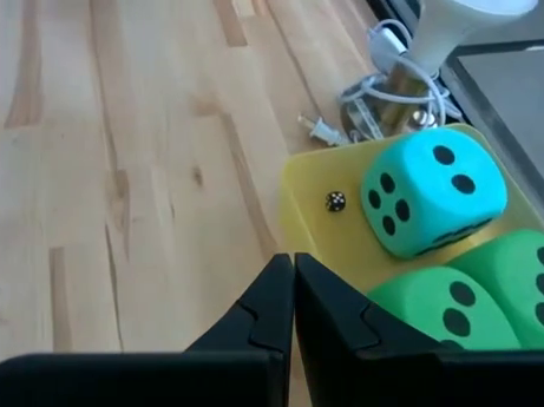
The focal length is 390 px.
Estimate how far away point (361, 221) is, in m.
0.348
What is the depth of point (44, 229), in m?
0.308
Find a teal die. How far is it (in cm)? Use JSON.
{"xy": [433, 191], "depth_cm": 27.6}
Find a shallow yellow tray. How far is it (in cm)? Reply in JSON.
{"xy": [312, 177], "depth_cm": 31.8}
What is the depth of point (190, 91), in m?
0.398
